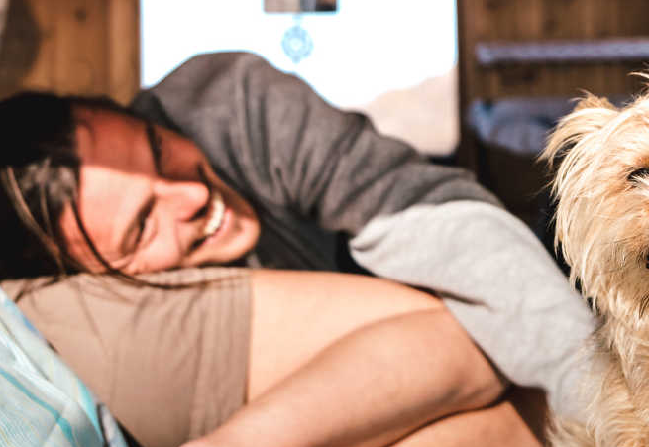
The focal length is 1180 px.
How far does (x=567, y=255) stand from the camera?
1.67m

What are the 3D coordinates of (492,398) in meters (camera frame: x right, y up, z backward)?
(0.33, -0.35, -2.32)

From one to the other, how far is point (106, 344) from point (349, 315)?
46 centimetres

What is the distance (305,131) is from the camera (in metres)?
2.84

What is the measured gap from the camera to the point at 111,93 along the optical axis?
5.16m

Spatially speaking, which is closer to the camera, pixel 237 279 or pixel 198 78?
pixel 237 279

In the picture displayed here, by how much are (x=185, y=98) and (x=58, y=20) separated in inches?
96.9

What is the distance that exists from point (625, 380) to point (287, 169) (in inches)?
55.4

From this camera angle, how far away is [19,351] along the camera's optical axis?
6.16 feet

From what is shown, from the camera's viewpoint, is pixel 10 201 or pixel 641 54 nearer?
pixel 10 201

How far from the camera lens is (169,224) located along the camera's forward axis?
259 cm

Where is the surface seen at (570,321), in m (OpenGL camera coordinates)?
(0.47, -0.19, -2.22)

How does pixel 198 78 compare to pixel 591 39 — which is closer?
pixel 198 78

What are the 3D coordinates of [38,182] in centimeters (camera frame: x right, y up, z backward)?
(-58, 8, -250)

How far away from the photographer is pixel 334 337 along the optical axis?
2.32 m

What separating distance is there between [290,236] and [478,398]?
809mm

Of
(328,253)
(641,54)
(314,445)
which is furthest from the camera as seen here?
(641,54)

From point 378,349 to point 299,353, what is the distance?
21 cm

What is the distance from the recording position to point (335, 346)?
223 cm

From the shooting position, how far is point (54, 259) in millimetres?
2442

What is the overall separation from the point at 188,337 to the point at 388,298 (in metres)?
0.39

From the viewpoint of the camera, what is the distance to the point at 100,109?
278cm

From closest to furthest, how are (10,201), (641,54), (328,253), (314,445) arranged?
1. (314,445)
2. (10,201)
3. (328,253)
4. (641,54)
